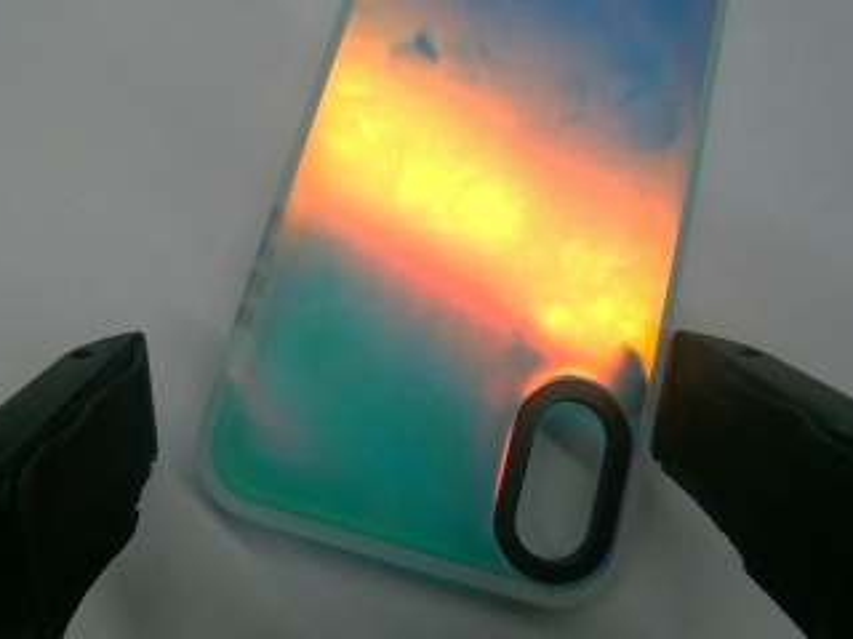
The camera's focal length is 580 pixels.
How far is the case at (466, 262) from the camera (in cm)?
11.2
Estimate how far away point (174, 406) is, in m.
0.110
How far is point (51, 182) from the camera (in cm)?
12.3
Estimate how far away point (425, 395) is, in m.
0.107
